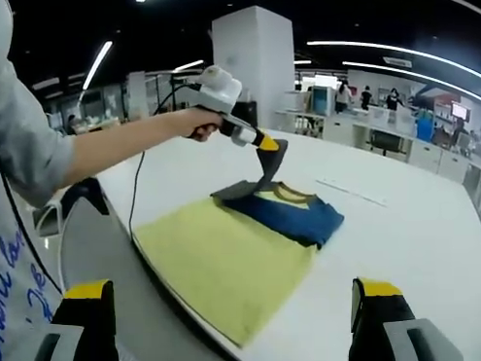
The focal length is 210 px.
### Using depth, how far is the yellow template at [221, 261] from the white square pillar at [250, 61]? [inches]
around 124.1 inches

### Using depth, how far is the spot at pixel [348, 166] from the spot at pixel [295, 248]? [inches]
around 23.3 inches

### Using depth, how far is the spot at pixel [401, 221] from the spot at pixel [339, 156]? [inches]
around 21.5 inches

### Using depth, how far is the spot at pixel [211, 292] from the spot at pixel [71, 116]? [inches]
around 279.5 inches

